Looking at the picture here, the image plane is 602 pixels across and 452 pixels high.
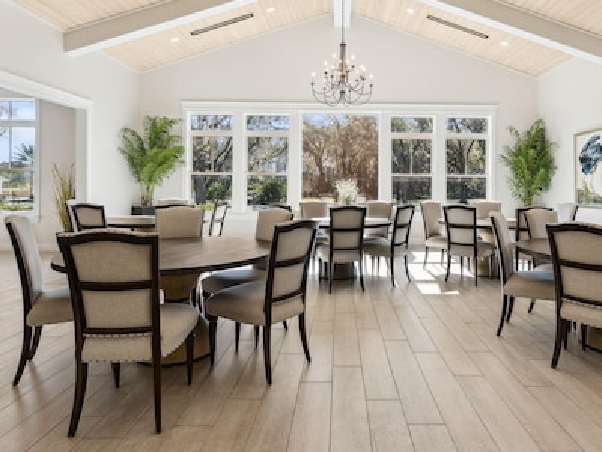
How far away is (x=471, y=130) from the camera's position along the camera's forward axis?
852 cm

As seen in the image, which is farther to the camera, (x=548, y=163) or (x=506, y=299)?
(x=548, y=163)

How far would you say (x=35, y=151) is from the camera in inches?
321

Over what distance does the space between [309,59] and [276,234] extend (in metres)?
6.66

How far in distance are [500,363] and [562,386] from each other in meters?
0.41

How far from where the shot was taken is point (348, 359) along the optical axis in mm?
3131

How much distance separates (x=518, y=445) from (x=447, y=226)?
3.49 meters

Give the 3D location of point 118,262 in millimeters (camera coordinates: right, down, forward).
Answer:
(-815, 160, 2203)

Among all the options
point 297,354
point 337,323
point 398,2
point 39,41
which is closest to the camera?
point 297,354

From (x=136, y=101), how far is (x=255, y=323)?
7085 mm

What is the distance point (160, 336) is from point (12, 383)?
1.22 m

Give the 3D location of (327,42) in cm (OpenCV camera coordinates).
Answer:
(52, -346, 849)

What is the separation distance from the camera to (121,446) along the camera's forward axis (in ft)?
7.24

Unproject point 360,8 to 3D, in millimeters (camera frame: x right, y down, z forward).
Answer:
(1088, -3937, 8026)

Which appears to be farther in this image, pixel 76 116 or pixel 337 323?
pixel 76 116

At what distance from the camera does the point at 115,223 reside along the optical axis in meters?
5.77

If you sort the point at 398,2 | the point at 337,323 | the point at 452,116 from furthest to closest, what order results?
the point at 452,116
the point at 398,2
the point at 337,323

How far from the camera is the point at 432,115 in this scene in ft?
27.9

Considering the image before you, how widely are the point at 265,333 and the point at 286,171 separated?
632 centimetres

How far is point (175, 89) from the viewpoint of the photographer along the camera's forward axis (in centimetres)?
874

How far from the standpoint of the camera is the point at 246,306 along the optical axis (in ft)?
9.27

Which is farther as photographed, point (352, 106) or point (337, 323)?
point (352, 106)

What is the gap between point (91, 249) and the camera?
7.19 feet
